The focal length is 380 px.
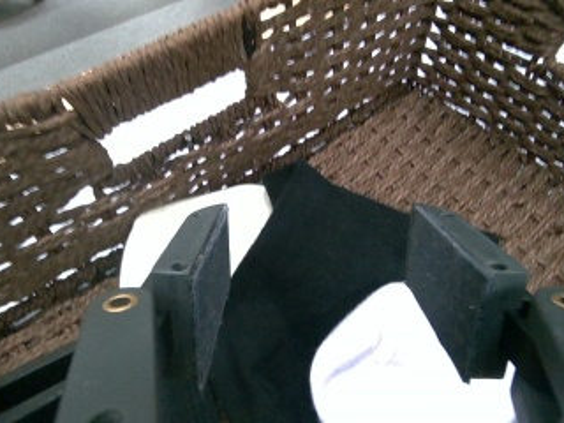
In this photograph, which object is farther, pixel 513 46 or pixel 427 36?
pixel 427 36

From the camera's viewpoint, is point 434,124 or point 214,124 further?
point 434,124

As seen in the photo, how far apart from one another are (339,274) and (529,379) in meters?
0.113

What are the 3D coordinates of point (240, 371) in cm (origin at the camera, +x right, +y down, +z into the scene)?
(-1.9, 7.2, 17.2)

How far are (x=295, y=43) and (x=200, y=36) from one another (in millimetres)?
56

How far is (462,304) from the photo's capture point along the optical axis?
0.078 metres

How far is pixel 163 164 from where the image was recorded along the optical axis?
19.3 centimetres

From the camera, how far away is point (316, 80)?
222 mm

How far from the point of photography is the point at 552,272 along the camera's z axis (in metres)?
0.215

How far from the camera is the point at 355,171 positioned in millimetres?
253

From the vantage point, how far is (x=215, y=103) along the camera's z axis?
201 mm

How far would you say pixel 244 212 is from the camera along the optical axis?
8.46 inches

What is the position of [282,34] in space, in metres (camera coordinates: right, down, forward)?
(0.000, -0.087, 0.188)

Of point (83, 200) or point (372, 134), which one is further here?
point (372, 134)

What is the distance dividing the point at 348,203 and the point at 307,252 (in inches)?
1.24

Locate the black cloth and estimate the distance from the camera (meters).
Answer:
(319,238), 0.179 meters

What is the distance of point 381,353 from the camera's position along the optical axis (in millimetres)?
164

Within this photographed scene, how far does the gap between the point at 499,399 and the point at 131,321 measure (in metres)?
0.157
